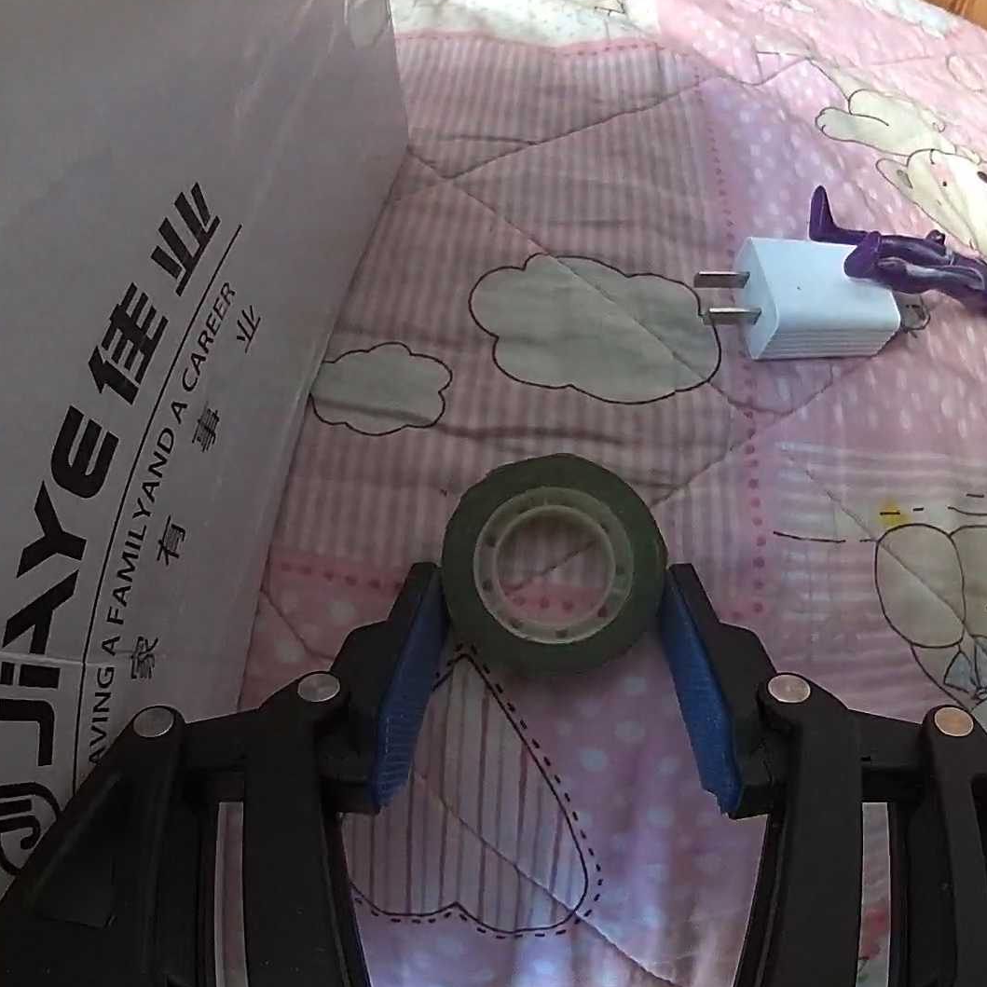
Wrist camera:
Q: If your eyes travel up the frame, which of the white plug adapter or the tape roll is the final one they meet?
A: The white plug adapter
Q: Pushing the purple figurine over toward the tape roll: left or right, camera view?
A: Left
Q: If the camera image were flipped horizontally, on which side of the white plug adapter would the tape roll appear, right or left?
A: Right
Q: Which vertical line of a 3x3 composition grid lies closer to the white plug adapter: right or left?
A: Right
